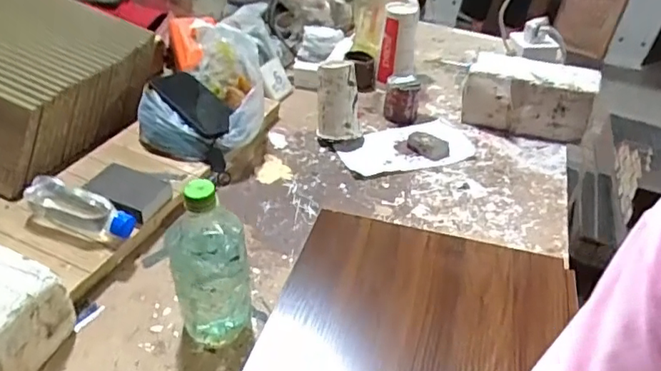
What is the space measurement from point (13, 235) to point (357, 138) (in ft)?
1.895

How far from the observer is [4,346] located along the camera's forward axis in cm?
53.4

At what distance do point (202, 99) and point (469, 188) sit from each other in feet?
1.660

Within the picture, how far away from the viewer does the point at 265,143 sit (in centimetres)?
103.7

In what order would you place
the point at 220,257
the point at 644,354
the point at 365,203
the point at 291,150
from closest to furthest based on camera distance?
the point at 644,354 → the point at 220,257 → the point at 365,203 → the point at 291,150

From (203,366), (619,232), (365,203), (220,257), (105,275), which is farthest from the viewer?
(619,232)

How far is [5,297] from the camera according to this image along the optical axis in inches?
21.74

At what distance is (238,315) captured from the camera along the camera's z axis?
0.633 m

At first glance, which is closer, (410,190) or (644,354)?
(644,354)

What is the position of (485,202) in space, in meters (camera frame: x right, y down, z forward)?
(0.249, 0.028, 0.885)

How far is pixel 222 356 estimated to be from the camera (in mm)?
634

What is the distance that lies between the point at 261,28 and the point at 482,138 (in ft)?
1.745

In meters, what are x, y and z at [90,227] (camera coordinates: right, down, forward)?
(-0.314, 0.055, 0.718)

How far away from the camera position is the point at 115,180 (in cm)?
82.2

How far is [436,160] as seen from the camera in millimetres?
993

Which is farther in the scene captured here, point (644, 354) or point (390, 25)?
point (390, 25)

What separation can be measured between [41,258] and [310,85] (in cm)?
71.2

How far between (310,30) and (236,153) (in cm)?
65.4

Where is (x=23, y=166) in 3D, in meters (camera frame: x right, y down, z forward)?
(-0.459, -0.028, 0.823)

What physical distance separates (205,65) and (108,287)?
1.678ft

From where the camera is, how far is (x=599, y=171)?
98.24 inches

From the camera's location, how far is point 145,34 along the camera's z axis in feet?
3.506

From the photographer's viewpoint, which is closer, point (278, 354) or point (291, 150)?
point (278, 354)
